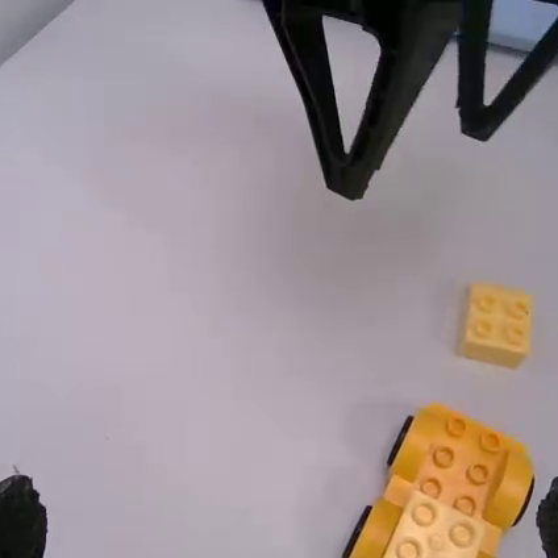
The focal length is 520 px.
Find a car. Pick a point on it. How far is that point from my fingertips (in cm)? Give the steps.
Where the fingertips would meet: at (286, 507), depth ≈ 9.5 cm
Car: at (441, 520), depth ≈ 20.5 cm
Forward = object depth − fingertip depth = 20.5 − 9.5 = 11.0 cm
Right of the fingertips ≈ 6.3 cm
Down from the fingertips ≈ 4.6 cm
Distance = √(forward² + right² + down²) = √(11.0² + 6.3² + 4.6²) = 13.5 cm
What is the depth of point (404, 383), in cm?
27.6
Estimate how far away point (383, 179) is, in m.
0.350
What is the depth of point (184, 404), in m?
0.278
